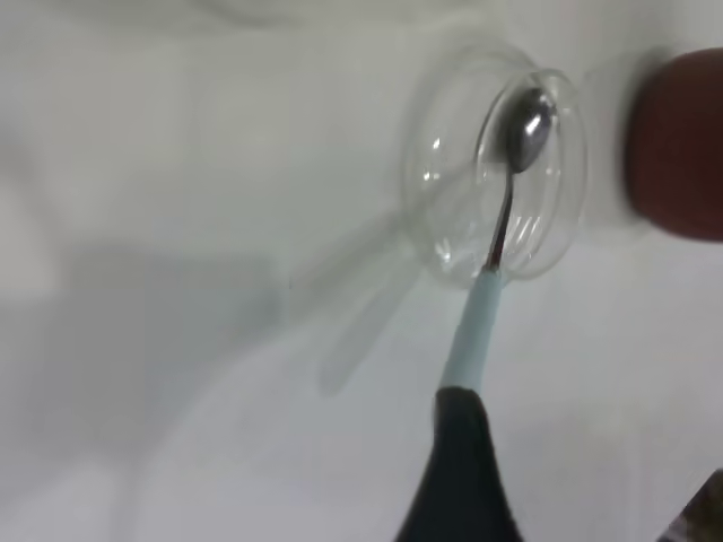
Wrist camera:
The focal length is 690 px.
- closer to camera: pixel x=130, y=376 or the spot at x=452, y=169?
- That's pixel x=130, y=376.
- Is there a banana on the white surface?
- No, there is no banana in view.
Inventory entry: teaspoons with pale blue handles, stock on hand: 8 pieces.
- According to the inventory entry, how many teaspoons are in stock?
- 8 pieces
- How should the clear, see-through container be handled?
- Gently, in case it is breakable.
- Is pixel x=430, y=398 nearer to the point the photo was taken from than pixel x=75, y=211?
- no
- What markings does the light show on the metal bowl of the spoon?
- Bright white glints
